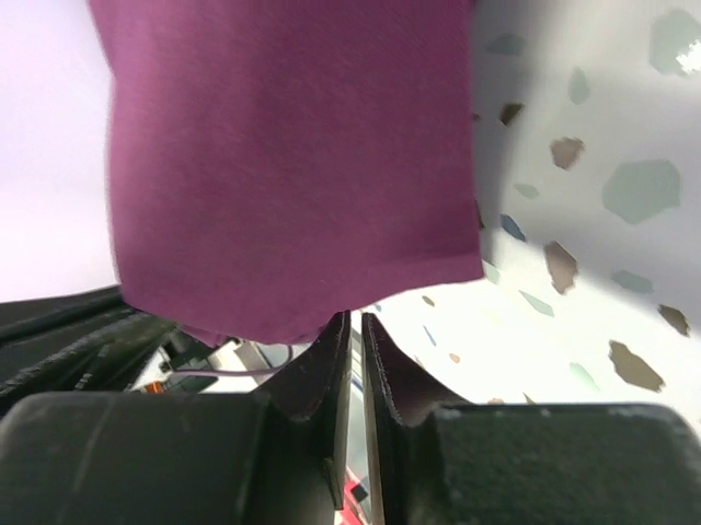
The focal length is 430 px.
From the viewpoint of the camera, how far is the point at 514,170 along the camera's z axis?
0.139 meters

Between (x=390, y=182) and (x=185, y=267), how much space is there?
0.075 m

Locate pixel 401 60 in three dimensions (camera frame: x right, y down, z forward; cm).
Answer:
(1.1, -5.7, 11.7)

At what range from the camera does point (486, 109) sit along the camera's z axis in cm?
13.6

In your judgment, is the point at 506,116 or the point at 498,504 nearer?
the point at 498,504

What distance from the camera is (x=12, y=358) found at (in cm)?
14.6

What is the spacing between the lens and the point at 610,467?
0.100ft

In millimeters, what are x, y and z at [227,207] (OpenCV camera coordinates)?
(-42, -20, 136)

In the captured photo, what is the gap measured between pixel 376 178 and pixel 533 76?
0.177 ft

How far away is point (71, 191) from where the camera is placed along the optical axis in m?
0.632

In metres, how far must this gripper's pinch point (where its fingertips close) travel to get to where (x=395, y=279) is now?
0.035

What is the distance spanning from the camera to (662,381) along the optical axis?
135 mm

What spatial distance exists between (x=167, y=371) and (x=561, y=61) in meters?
0.481

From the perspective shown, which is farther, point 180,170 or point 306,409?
point 180,170

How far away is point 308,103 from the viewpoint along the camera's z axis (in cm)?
12.1

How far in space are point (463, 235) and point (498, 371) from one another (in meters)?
0.086

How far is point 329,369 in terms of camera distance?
0.308 ft

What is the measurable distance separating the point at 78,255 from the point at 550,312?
0.734 meters

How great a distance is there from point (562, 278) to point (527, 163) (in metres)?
0.042

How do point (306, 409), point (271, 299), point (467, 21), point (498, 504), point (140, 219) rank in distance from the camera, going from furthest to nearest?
1. point (271, 299)
2. point (140, 219)
3. point (467, 21)
4. point (306, 409)
5. point (498, 504)

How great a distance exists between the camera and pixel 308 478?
61 mm

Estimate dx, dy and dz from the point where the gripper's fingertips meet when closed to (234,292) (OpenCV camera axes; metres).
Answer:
(-0.045, -0.009, 0.010)

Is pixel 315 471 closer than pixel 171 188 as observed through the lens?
Yes

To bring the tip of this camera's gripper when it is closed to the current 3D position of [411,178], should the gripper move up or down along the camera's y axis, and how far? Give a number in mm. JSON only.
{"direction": "up", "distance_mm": 48}

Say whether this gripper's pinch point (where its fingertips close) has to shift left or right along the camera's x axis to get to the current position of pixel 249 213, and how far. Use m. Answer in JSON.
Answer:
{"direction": "left", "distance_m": 0.034}

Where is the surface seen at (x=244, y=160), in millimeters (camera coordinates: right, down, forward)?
(-34, -32, 127)

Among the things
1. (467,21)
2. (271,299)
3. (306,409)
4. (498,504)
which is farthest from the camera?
(271,299)
